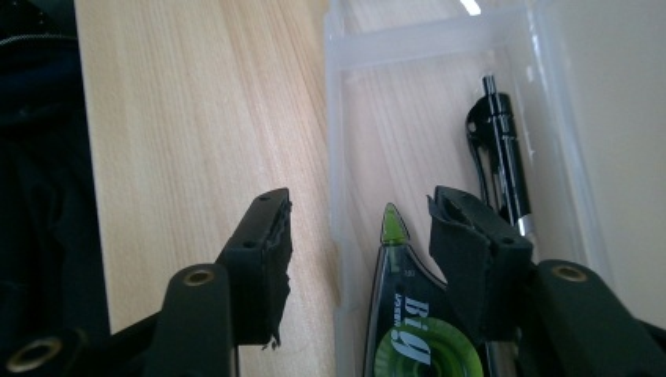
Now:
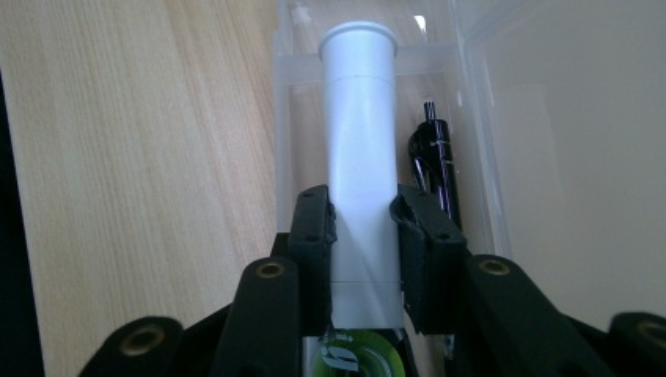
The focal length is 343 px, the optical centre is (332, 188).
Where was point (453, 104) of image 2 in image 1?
[521, 79]
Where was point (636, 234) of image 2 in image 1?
out of view
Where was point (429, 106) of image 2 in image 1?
[488, 80]
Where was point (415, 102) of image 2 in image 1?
[476, 79]
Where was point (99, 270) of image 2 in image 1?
[160, 259]
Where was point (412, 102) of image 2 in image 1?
[472, 79]
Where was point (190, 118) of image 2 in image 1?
[244, 111]
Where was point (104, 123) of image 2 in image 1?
[166, 120]
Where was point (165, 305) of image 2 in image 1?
hidden
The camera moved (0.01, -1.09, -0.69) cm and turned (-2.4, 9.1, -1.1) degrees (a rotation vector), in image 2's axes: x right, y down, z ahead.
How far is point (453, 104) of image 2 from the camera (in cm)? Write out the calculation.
Same point in image 1: (521, 79)
Lens distortion: small
Without the rotation = (521, 79) rotated by (2.4, -9.1, 1.1) degrees = (459, 74)
Parallax in y = 74 - 104 = -30 px
Pixels from centre = 74 - 188 = -114 px
Depth = (focal length × move down - pixels from centre × move ahead) / parallax = (343 × (-1.09) - (-114) × (-0.69)) / (-30) = (-373.87 - 78.66) / (-30) = -452.53 / (-30) = 15.1 cm
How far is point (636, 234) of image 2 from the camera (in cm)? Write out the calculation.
Same point in image 1: out of view, so can't triangulate
Estimated depth ≈ 12.9 cm
